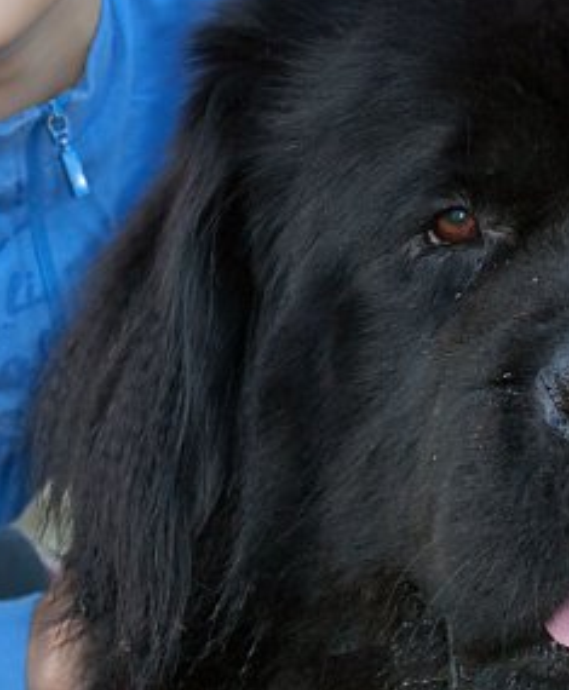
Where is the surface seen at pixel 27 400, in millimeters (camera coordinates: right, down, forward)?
(-345, 74, 2687)

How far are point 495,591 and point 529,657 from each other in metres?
0.10

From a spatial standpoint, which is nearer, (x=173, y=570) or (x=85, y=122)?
(x=173, y=570)

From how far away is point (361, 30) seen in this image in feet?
7.17

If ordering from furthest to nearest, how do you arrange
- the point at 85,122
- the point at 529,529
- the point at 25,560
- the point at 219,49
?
the point at 25,560
the point at 85,122
the point at 219,49
the point at 529,529

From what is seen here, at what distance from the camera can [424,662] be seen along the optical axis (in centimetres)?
217

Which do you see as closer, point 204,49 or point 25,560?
point 204,49

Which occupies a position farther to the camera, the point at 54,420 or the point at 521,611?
the point at 54,420

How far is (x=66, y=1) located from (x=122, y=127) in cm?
19

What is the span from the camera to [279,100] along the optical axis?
2248 mm

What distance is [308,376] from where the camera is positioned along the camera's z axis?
220 cm

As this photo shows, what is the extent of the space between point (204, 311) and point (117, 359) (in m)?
0.13

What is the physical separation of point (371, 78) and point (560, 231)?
26 cm

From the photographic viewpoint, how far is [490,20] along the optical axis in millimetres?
2101

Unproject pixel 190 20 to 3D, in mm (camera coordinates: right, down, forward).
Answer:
(-136, -465, 2835)

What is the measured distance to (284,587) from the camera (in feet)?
7.38

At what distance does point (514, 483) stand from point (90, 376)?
0.61 meters

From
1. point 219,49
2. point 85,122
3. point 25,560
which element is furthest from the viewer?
point 25,560

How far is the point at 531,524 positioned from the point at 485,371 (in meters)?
0.16

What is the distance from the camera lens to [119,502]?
7.46ft

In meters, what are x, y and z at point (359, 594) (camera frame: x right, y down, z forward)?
(0.08, 0.27, 2.19)

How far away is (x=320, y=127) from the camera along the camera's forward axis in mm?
2189

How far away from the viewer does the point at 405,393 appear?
2097mm
